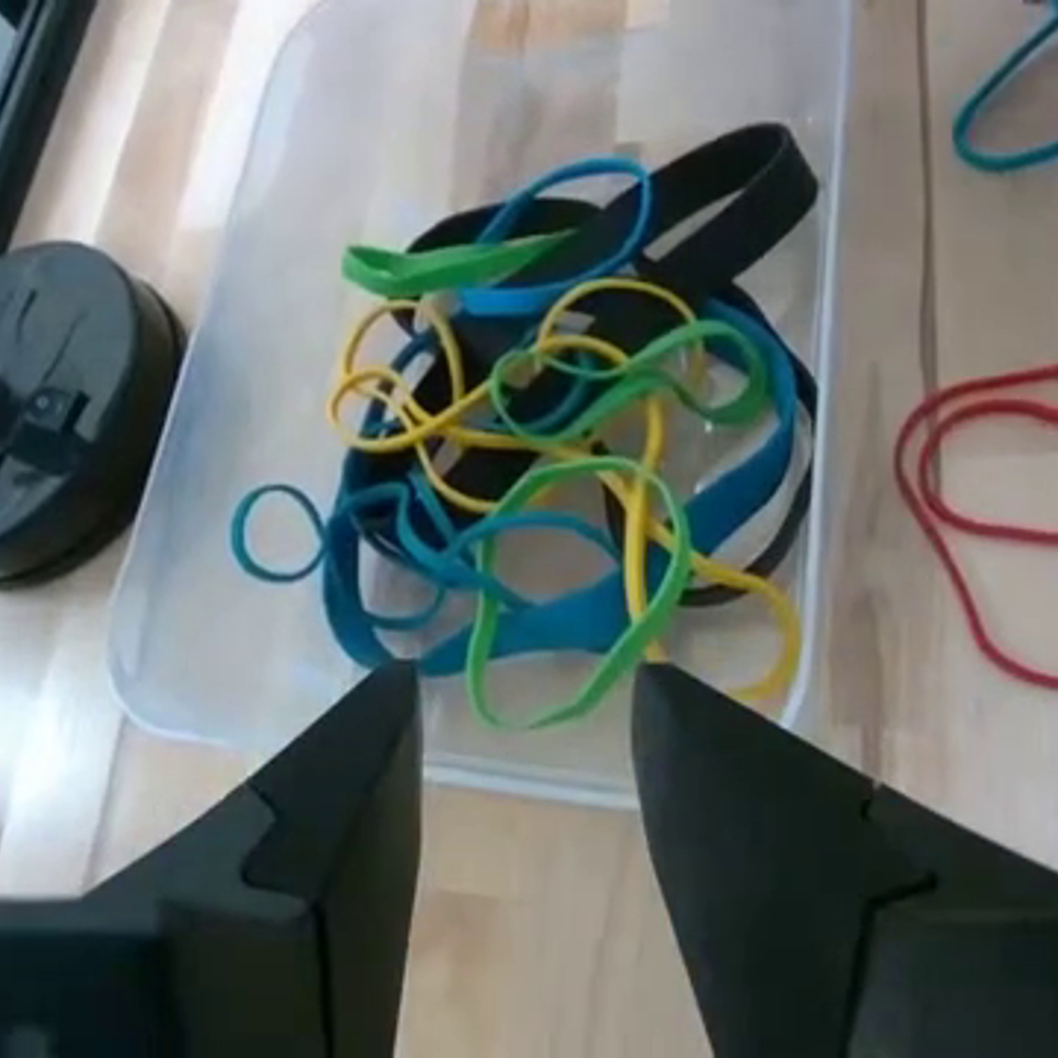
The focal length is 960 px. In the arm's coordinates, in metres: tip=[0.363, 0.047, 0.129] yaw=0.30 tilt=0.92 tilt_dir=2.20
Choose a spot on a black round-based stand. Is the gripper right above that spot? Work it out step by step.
Black round-based stand: at (54, 318)
Spot straight below the gripper: (710, 873)
Error right in the image ≈ -0.192 m
Error up in the image ≈ 0.189 m
Image right, in the arm's axes = (cos(yaw), sin(yaw)) = (cos(0.30), sin(0.30)) = (0.955, 0.296)
Image up, in the arm's axes = (-sin(yaw), cos(yaw)) = (-0.296, 0.955)
Move = error right × image right + error up × image up = -0.192 × (0.955, 0.296) + 0.189 × (-0.296, 0.955) = (-0.239, 0.124) m
New position = tip + move = (0.363, 0.047) + (-0.239, 0.124) = (0.124, 0.171) m
Distance to move = √((-0.239)² + 0.124²) = 0.269 m
Lined up (within 0.02 m)? 0.269 ≥ 0.02, so no
